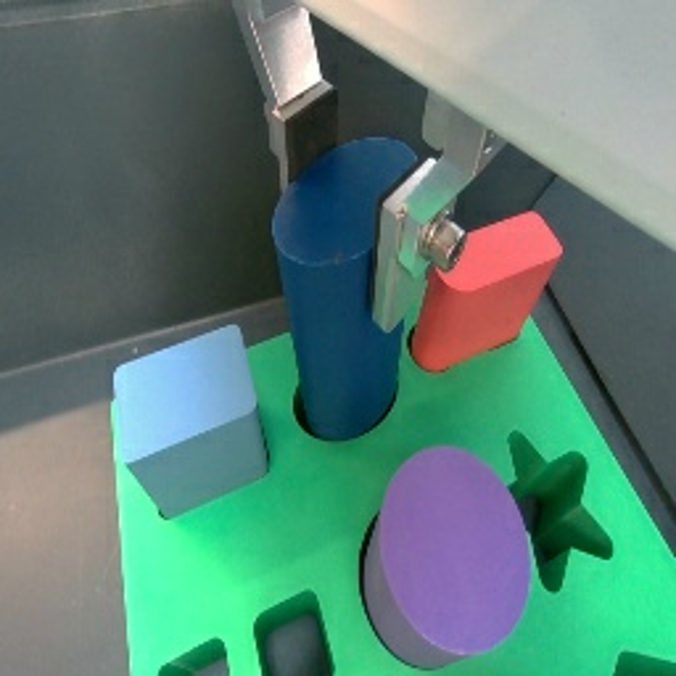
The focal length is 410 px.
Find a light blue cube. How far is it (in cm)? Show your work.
Pixel: (188, 429)
Endpoints: (120, 448), (255, 403)
Span in the image = √((255 − 120)² + (448 − 403)²) = 142 px
Real span ≈ 4.8 cm
Depth = focal length × real span / span in the image = 410 × 4.8 / 142 = 13.9 cm
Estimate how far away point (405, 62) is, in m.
0.082
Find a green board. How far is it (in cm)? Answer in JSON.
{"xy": [204, 576], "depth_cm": 17.5}
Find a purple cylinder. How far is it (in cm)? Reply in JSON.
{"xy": [447, 566], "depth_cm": 13.2}
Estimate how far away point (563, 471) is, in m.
0.214
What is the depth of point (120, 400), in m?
0.152
